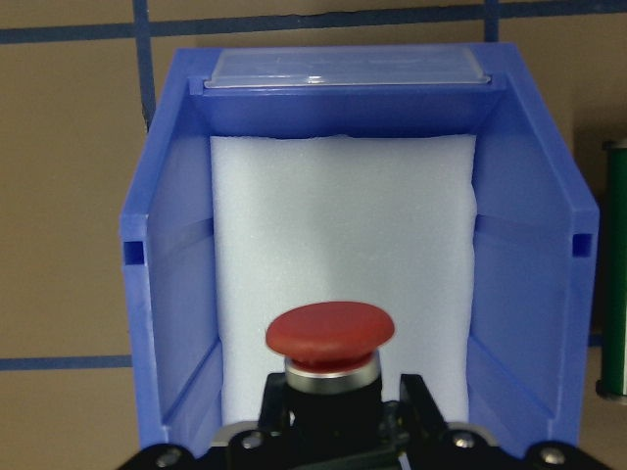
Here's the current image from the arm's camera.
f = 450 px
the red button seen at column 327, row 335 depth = 5.2in
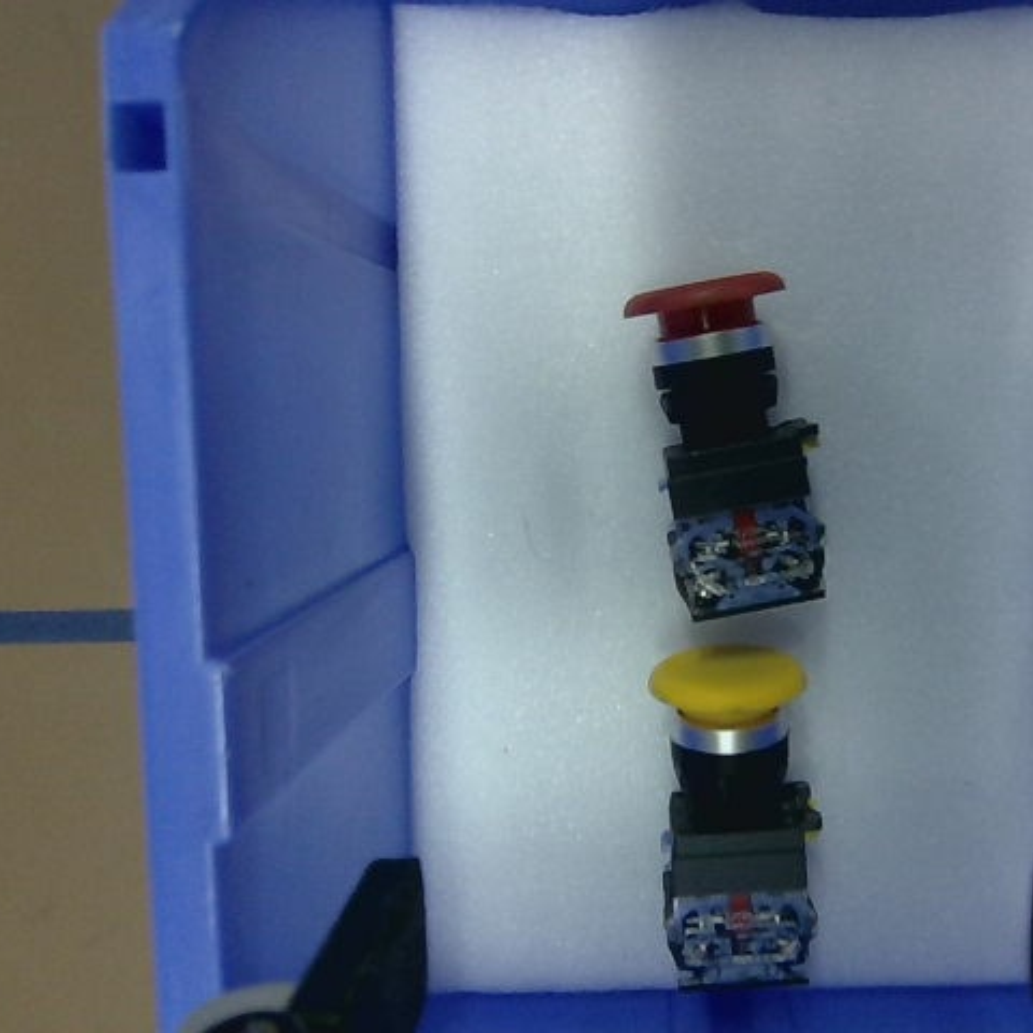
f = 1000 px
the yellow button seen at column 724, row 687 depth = 9.3in
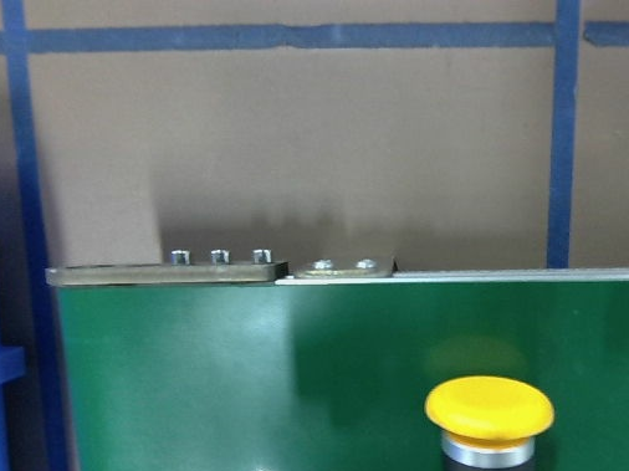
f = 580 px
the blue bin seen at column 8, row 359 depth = 10.2in
